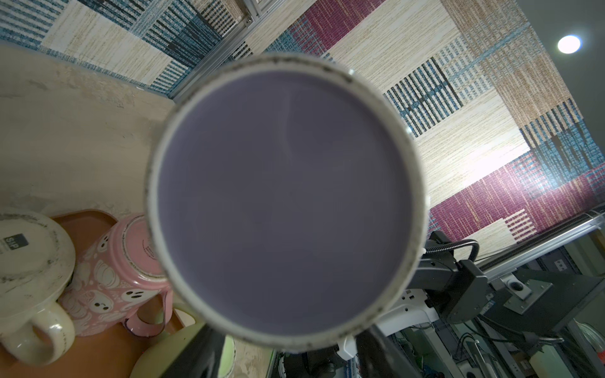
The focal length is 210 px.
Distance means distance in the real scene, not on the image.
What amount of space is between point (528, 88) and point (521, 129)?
3.97 inches

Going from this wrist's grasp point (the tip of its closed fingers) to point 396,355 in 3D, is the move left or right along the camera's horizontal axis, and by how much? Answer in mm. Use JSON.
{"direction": "right", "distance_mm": 35}

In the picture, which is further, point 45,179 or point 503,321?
point 503,321

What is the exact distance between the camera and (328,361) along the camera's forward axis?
38.1cm

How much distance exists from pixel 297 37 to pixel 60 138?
622 millimetres

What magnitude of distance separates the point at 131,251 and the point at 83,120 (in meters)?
0.328

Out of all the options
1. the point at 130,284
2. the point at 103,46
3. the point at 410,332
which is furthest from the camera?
the point at 410,332

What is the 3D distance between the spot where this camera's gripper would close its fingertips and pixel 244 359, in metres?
0.414

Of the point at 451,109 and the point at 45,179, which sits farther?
the point at 451,109

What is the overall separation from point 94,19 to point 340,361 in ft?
2.549

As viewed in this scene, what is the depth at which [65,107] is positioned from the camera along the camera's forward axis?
0.368 meters

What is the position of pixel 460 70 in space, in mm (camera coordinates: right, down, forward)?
(479, -295, 594)

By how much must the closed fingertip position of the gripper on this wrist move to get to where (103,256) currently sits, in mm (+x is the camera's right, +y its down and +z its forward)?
(-178, 16, 109)

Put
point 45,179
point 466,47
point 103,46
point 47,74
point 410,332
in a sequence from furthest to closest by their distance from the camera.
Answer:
point 410,332 → point 466,47 → point 103,46 → point 47,74 → point 45,179

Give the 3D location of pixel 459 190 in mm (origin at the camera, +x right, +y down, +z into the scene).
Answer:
(515, 23, 642)

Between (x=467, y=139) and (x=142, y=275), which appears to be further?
(x=467, y=139)

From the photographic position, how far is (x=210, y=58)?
0.702 metres

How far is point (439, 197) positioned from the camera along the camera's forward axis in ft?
2.148

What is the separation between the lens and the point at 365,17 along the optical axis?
2.039 feet

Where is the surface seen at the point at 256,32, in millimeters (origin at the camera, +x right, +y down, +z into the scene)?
(-109, -453, 684)

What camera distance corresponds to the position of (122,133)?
447 millimetres

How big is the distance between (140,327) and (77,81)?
0.456 metres

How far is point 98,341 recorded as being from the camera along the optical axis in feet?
0.801

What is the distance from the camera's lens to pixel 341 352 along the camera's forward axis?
375 mm

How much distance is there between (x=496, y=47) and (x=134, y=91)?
0.977 metres

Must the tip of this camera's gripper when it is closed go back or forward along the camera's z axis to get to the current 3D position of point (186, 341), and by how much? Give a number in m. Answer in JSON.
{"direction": "back", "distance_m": 0.022}

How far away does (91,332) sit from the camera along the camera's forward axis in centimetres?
23.7
